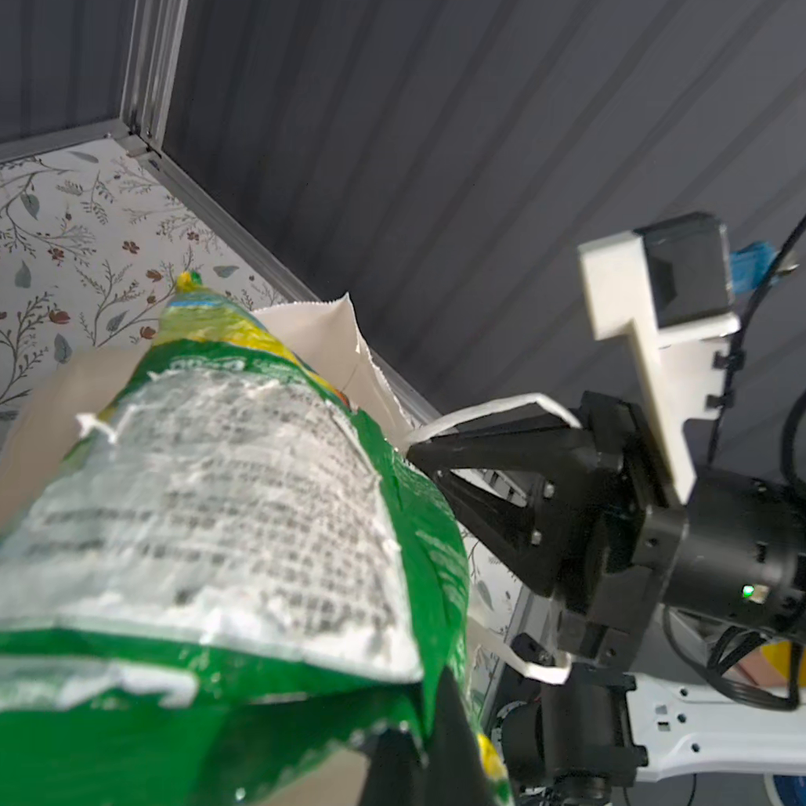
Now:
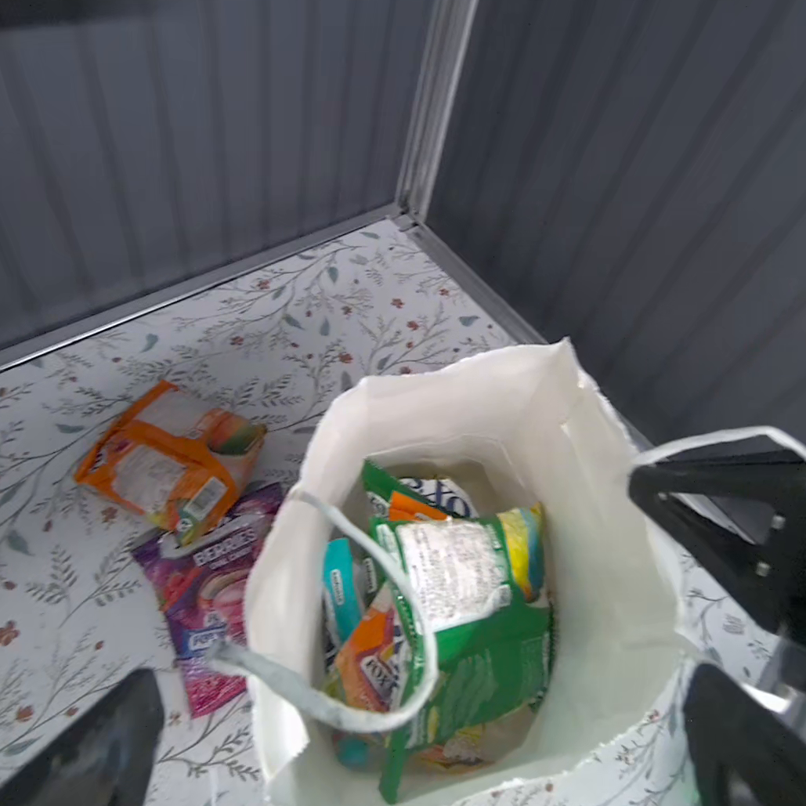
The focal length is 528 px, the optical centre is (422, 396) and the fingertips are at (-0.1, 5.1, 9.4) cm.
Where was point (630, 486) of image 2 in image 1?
[407, 465]
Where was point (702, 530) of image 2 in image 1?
[477, 503]
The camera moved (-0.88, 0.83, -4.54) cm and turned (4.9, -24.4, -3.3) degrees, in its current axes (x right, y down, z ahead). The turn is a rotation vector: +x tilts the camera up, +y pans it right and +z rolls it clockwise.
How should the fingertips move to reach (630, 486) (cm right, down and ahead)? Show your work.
Same point in image 1: (407, 465)
Lens distortion: small
Without the rotation = (407, 465) rotated by (-4.9, 24.4, 3.3) degrees = (639, 526)
Disparity in y = 526 - 486 = 40 px
Pixels from centre = 526 - 396 = 130 px
Depth = (focal length * move down - pixels from centre * move ahead) / disparity = (528 * 0.83 - 130 * (-4.54)) / 40 = (438.24 - (-590.2)) / 40 = 1028.44 / 40 = 25.7 cm
Right of the camera ≈ 10.2 cm
Down from the camera ≈ 4.1 cm
From the fingertips = (right, down, depth) - fingertips = (10.2, 4.1, 25.7) - (-0.1, 5.1, 9.4) = (10.3, -1.0, 16.3) cm
If I closed now, would that point be between the fingertips? no
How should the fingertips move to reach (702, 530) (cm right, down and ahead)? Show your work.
Same point in image 1: (477, 503)
Lens distortion: small
Without the rotation = (477, 503) rotated by (-4.9, 24.4, 3.3) degrees = (726, 583)
Disparity in y = 583 - 530 = 53 px
Pixels from centre = 583 - 396 = 187 px
Depth = (focal length * move down - pixels from centre * move ahead) / disparity = (528 * 0.83 - 187 * (-4.54)) / 53 = (438.24 - (-848.98)) / 53 = 1287.22 / 53 = 24.3 cm
Right of the camera ≈ 12.9 cm
Down from the camera ≈ 5.8 cm
From the fingertips = (right, down, depth) - fingertips = (12.9, 5.8, 24.3) - (-0.1, 5.1, 9.4) = (13.0, 0.7, 14.9) cm
If I closed now, would that point be between the fingertips? no
